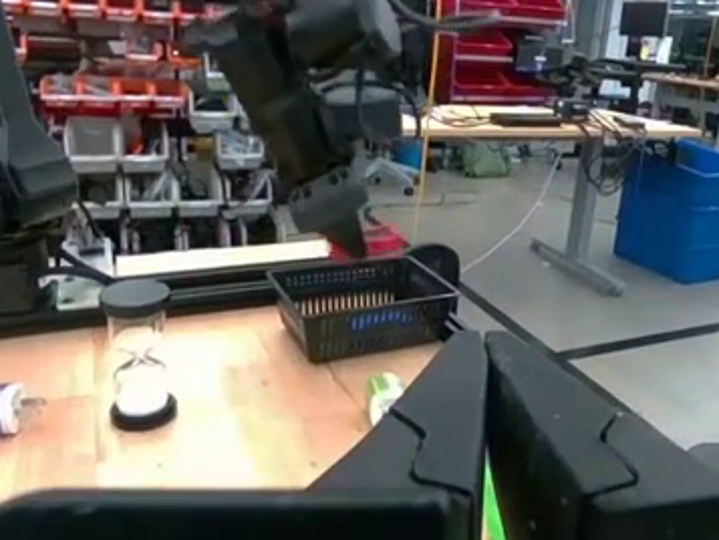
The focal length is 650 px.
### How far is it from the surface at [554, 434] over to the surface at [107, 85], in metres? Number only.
2.21

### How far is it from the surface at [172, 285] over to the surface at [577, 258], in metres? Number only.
2.71

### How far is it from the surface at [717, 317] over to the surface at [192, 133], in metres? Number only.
2.25

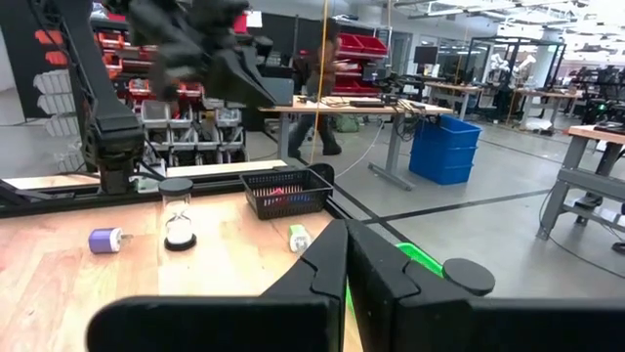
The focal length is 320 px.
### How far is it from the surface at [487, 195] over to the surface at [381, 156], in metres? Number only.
1.30

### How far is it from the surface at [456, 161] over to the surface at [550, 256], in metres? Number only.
1.25

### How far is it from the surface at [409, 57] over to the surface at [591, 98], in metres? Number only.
2.91

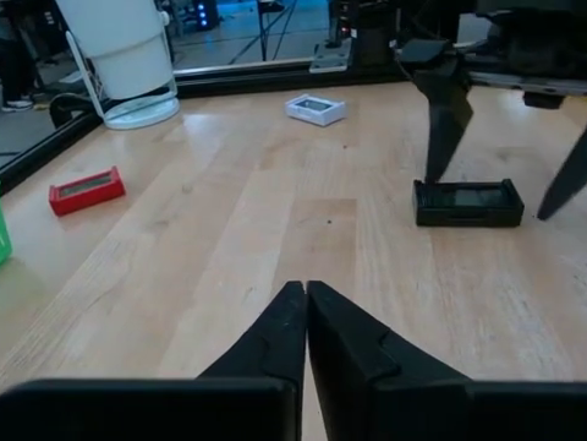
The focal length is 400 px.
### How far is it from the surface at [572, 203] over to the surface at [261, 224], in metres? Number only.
0.21

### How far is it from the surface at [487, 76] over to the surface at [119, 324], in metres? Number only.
0.28

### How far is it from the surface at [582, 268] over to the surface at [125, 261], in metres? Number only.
0.28

